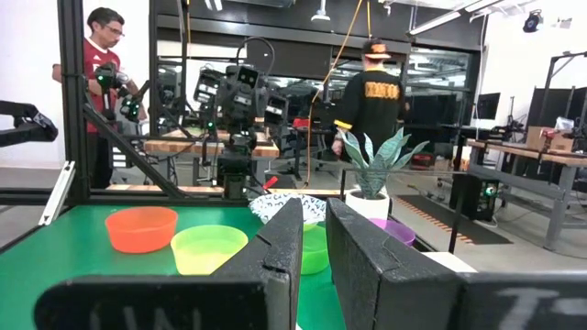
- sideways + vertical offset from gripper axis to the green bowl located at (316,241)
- Go 23 mm right and 249 mm down.
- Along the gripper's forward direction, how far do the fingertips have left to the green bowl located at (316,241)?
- About 345 mm along the axis.
